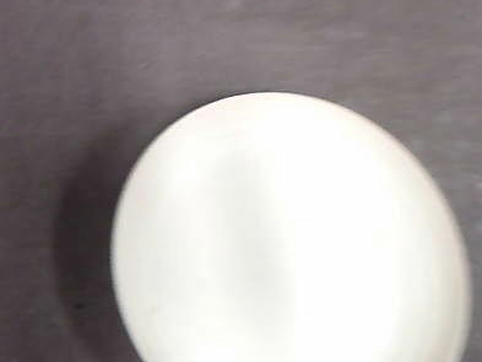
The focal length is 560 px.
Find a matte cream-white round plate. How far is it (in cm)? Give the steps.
Position in the image: (292, 271)
Opposite edges: (115, 287), (466, 263)
Size in the image = sqrt((466 - 115)^2 + (287 - 263)^2) = 352 px
Actual size ≈ 20.1 cm
Distance = focal length * actual size / size in the image = 560 * 20.1 / 352 = 32.0 cm
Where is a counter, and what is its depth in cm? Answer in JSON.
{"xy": [6, 111], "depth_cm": 30.0}
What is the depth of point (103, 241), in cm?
29.8
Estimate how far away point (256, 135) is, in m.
0.332
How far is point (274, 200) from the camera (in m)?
0.334
